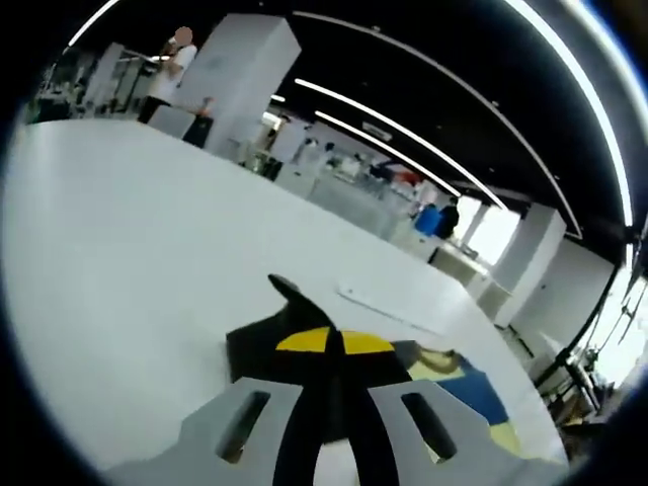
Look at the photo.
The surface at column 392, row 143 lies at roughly 542.6 cm from the camera.
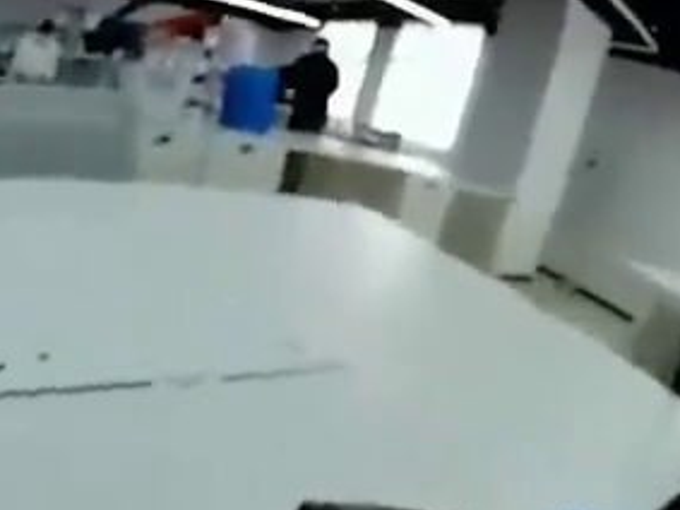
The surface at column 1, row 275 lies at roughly 39.4 cm from the camera.
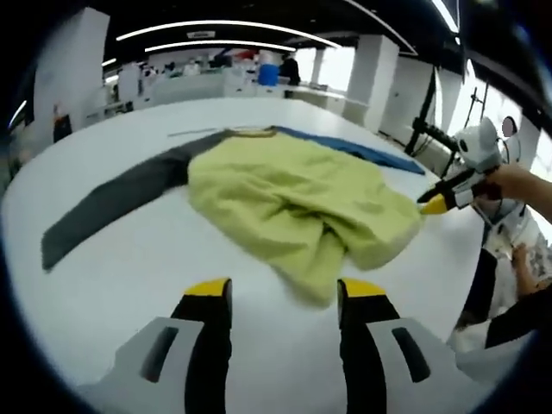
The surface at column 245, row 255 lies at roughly 16.5 cm from the camera.
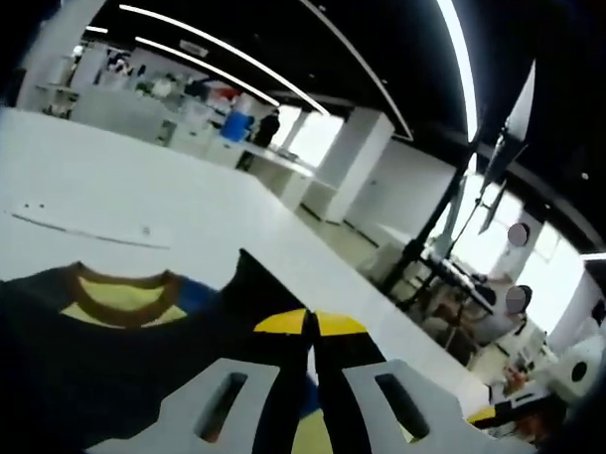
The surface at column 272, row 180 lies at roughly 283.0 cm from the camera.
